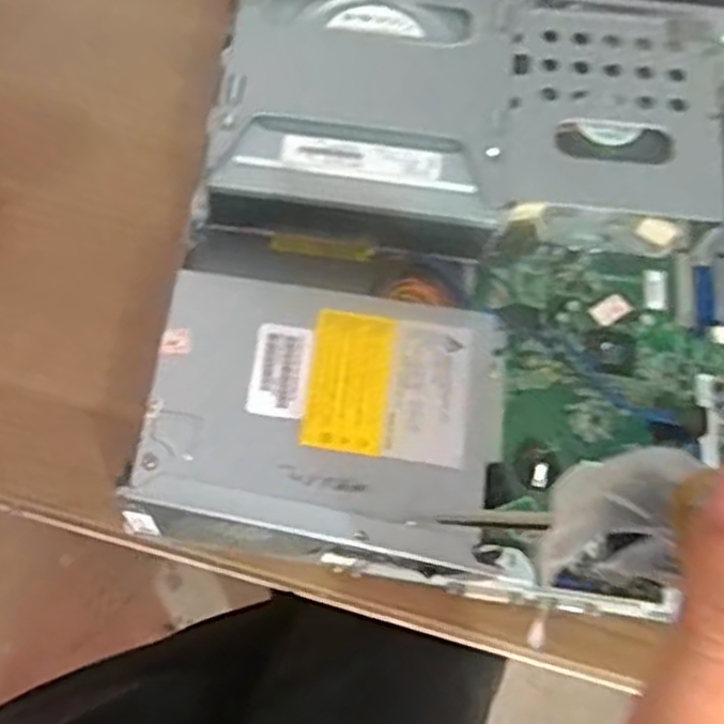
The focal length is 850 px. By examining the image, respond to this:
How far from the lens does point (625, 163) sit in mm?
454

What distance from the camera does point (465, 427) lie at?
37.7 cm

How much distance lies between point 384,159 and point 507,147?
0.062 meters

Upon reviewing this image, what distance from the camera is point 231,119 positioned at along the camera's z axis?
0.424 m

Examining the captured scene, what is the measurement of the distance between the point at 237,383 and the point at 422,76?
0.199 metres

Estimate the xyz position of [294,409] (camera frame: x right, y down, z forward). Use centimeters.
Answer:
(-3.2, 2.1, 37.1)

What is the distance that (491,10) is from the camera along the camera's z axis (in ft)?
1.565

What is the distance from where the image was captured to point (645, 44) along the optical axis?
18.82 inches

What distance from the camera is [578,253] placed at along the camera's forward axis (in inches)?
20.02

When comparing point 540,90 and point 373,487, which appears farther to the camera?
point 540,90

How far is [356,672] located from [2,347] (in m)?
0.263

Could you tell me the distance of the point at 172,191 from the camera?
50.0cm

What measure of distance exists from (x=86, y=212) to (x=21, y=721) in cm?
31.6

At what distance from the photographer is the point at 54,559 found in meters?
1.061

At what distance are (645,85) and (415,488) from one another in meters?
0.253

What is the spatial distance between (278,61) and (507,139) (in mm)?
125

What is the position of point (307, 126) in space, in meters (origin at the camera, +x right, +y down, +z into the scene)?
(-0.031, -0.119, 0.434)

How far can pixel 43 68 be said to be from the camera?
0.519 m

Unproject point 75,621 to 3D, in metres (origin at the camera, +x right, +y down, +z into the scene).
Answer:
(-0.378, 0.341, 1.058)
